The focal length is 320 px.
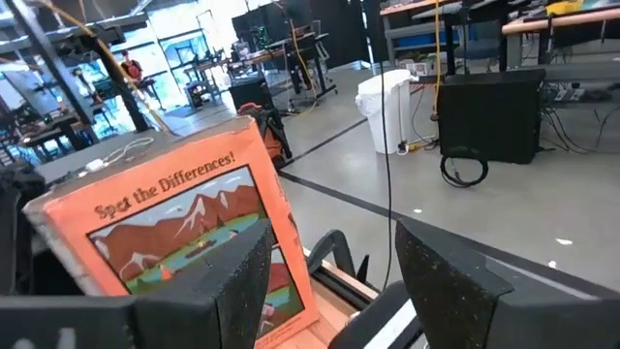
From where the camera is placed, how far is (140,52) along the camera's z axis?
458.1 centimetres

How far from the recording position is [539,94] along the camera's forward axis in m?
1.845

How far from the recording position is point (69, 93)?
0.725 meters

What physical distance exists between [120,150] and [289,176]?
183.3 cm

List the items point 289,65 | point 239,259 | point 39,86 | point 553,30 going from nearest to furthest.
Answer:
point 239,259 → point 553,30 → point 39,86 → point 289,65

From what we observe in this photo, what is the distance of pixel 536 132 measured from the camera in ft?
6.524

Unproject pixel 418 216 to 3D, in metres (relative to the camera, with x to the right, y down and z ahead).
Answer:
(0.670, 0.241, 1.887)

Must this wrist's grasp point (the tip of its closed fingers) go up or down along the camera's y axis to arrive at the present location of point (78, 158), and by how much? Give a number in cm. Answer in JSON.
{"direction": "up", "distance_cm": 8.3}

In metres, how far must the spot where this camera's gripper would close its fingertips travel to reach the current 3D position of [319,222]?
2.031

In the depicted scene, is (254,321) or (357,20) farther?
(357,20)

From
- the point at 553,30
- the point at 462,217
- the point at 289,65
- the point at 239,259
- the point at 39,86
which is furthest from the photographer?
the point at 289,65

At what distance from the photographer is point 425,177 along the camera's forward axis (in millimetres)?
2228

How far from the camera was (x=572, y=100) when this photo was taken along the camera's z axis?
82.37 inches

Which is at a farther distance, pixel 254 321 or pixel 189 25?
pixel 189 25

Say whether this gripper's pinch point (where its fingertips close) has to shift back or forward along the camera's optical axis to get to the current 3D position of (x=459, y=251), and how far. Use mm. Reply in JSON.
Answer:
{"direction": "back", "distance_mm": 32}

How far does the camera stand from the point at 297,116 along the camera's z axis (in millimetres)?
4366

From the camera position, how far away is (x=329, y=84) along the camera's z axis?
5.104 meters

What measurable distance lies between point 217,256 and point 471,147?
2372 millimetres

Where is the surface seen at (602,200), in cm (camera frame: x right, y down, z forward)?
(152.4, 12.2, 161.1)

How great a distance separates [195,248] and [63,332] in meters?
0.323

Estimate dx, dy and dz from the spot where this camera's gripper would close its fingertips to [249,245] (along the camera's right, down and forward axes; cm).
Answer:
(-2.6, -0.1, -2.8)

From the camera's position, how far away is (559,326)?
0.046m

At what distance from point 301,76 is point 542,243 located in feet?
13.020

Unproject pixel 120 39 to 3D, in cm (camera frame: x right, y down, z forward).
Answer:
(-63.6, -46.7, 105.9)

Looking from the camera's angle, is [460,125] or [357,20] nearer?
[460,125]

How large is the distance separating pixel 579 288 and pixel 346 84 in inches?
173.33

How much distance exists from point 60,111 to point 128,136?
2626 millimetres
